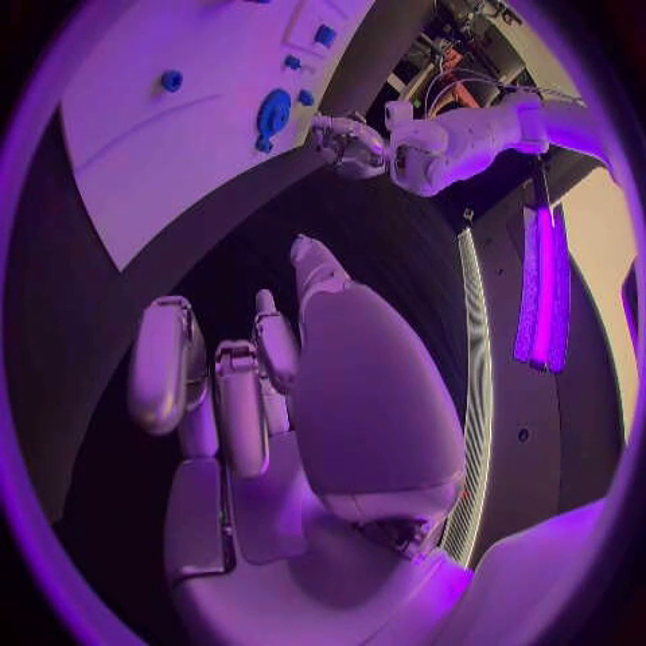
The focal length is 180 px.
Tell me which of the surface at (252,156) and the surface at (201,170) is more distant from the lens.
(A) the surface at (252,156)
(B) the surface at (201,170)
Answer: (A) the surface at (252,156)
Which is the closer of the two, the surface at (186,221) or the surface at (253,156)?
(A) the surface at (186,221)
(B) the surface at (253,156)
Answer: (A) the surface at (186,221)
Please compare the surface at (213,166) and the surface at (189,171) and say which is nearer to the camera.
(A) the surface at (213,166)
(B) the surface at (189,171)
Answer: (B) the surface at (189,171)
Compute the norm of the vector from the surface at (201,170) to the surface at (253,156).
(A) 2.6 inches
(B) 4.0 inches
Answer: (B) 4.0 inches
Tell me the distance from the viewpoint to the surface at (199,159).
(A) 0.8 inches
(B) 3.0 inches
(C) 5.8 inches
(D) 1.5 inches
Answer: (C) 5.8 inches
